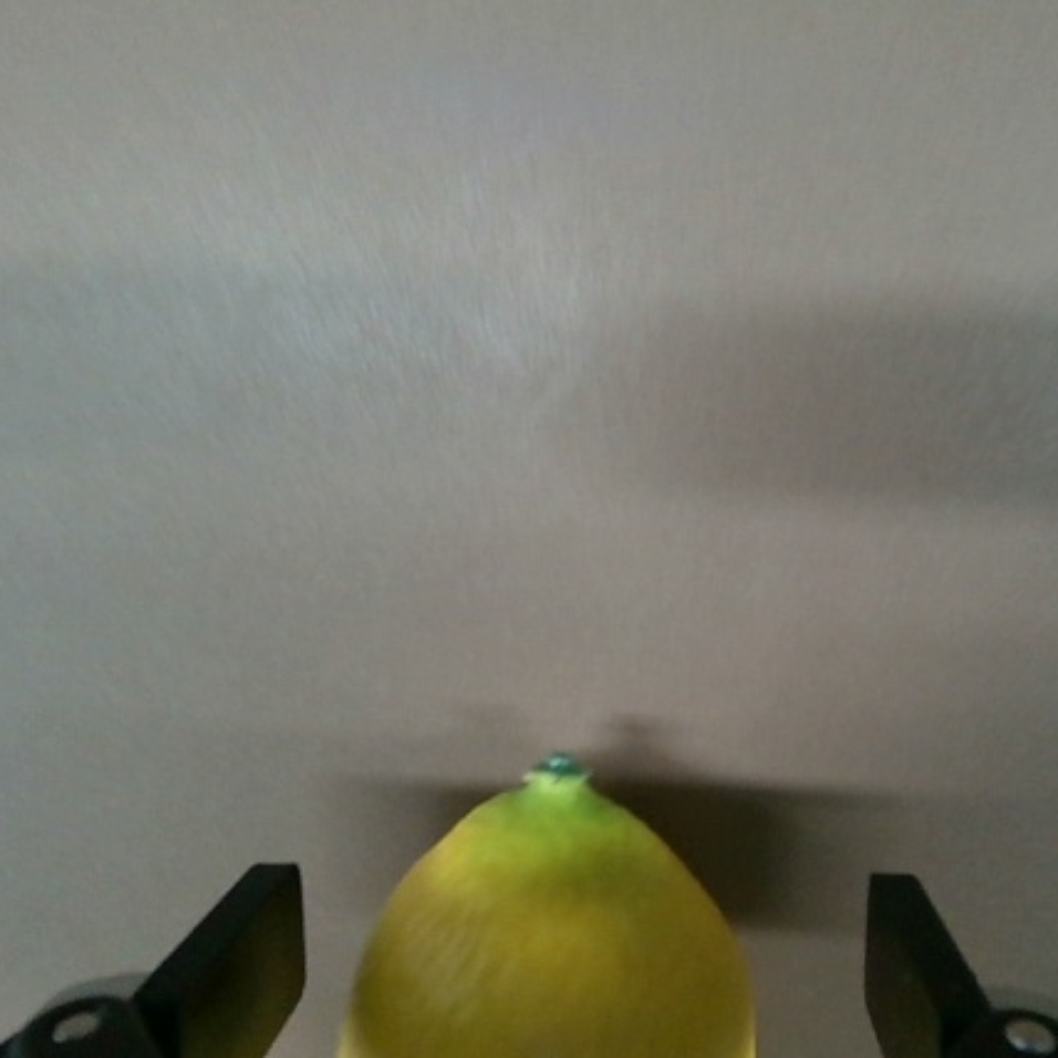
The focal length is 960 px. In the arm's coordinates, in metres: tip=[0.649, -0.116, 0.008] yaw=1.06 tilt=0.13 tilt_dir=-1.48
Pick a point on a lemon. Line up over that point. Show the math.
Lemon: at (546, 992)
Going straight down, the gripper lands at: (586, 918)
Offset right in the image ≈ 0.002 m
Offset up in the image ≈ 0.011 m, ignoring height (the point only appears below the landing spot because of the viewpoint)
Image right, in the arm's axes = (cos(yaw), sin(yaw)) = (cos(1.06), sin(1.06)) = (0.489, 0.872)
Image up, in the arm's axes = (-sin(yaw), cos(yaw)) = (-0.872, 0.489)
Move = offset right * image right + offset up * image up = 0.002 * (0.489, 0.872) + 0.011 * (-0.872, 0.489) = (-0.009, 0.007) m
Goal = tip + move = (0.649, -0.116) + (-0.009, 0.007) = (0.640, -0.109) m
Length of the move = sqrt((-0.009)^2 + 0.007^2) = 0.011 m
Lined up to begin with (within 0.02 m)? 0.011 < 0.02, so yes
